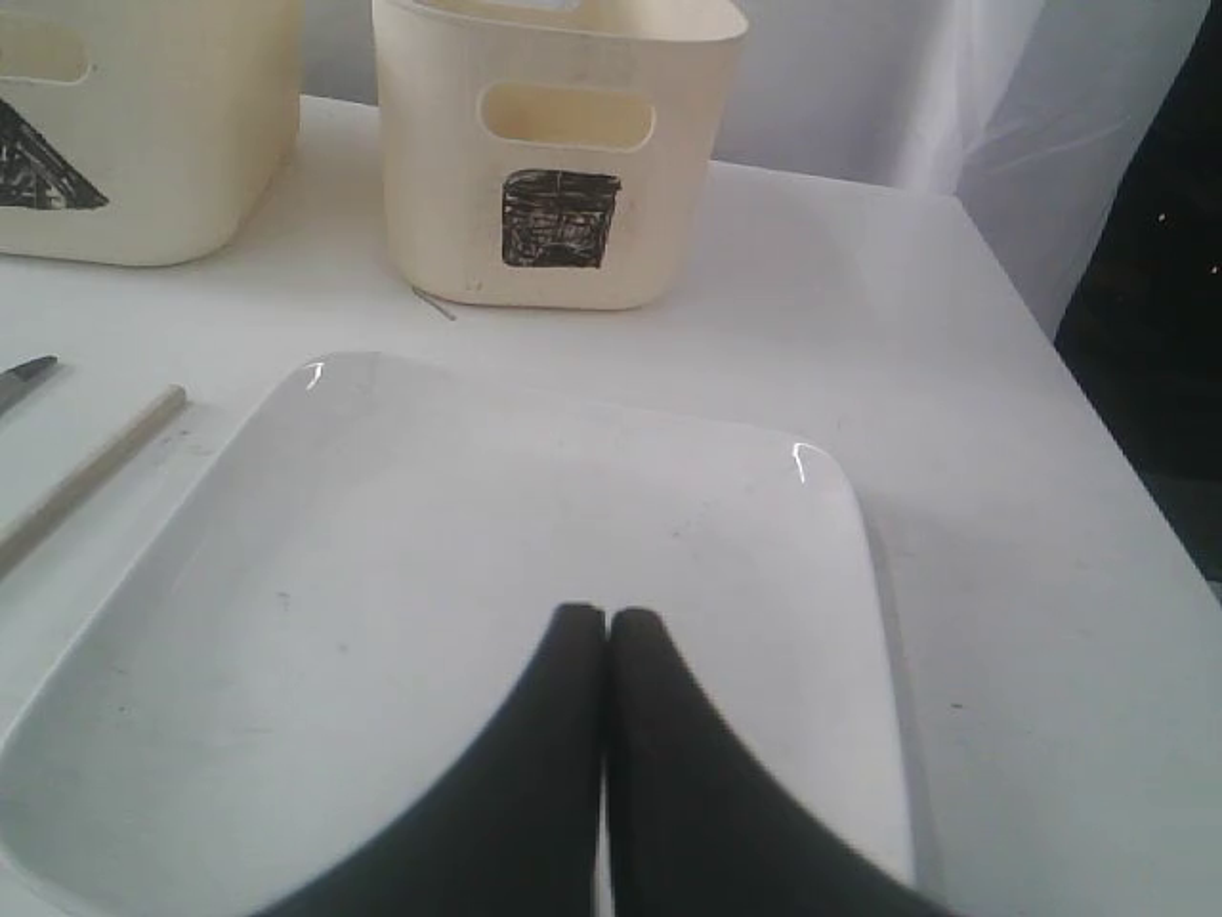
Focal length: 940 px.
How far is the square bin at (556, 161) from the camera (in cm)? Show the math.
Actual span ≈ 15.8 cm
Edges: (384, 155), (711, 155)
Span in the image = 711 − 384 = 327 px
Distance = focal length × actual span ÷ span in the image = 940 × 15.8 ÷ 327 = 45.4 cm
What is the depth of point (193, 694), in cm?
28.5
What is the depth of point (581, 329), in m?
0.498
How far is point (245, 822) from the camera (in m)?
0.255
